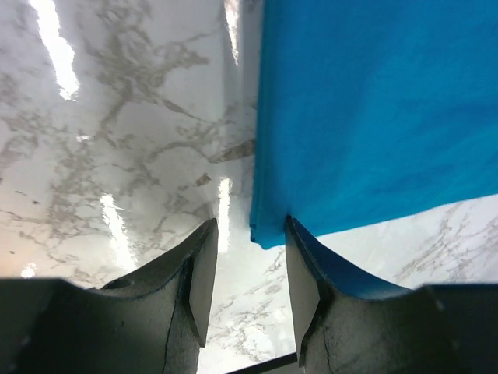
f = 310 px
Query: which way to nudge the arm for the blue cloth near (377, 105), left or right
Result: right
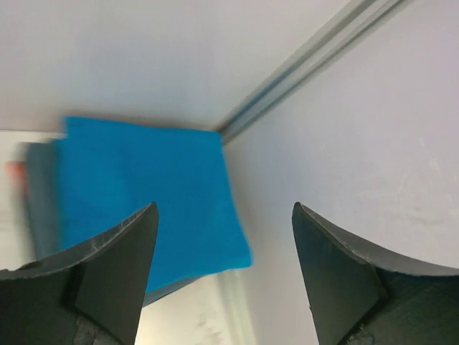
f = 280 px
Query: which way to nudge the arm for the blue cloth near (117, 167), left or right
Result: left
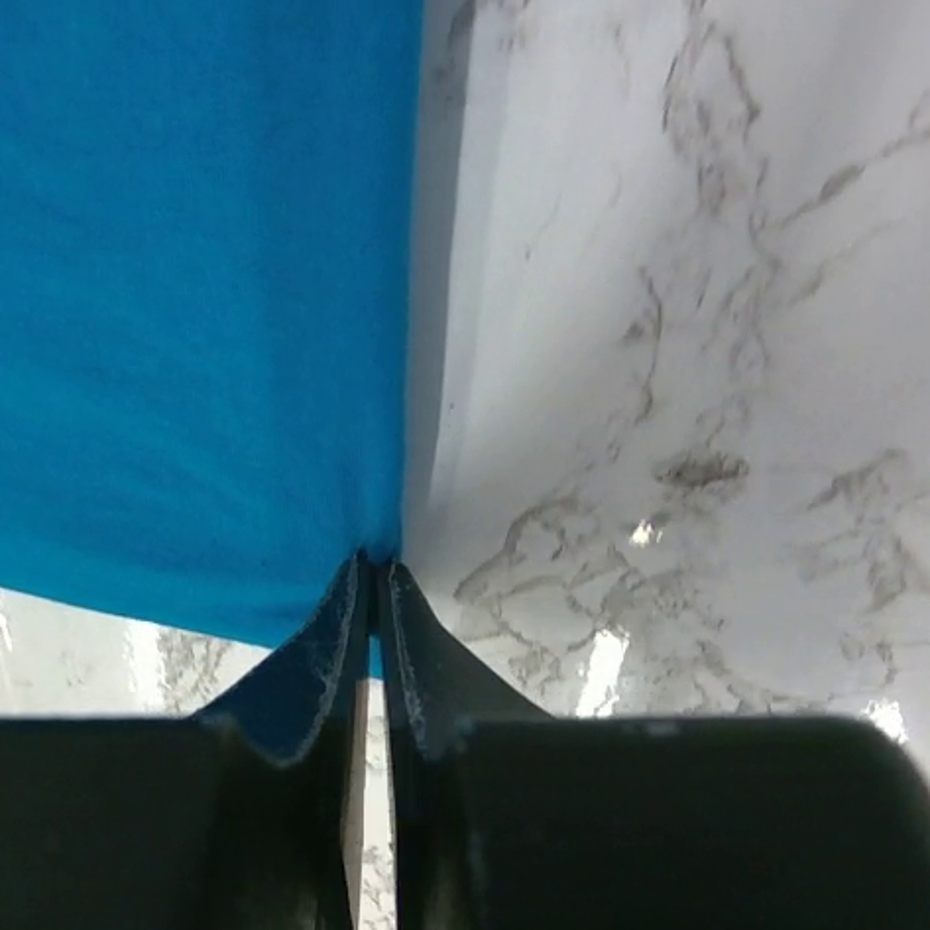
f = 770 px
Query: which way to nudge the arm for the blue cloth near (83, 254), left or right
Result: left
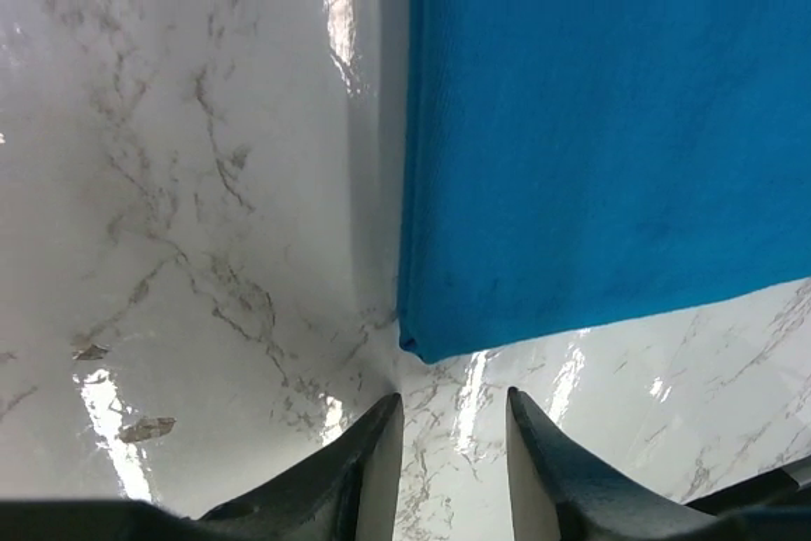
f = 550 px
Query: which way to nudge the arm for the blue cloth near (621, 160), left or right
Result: right
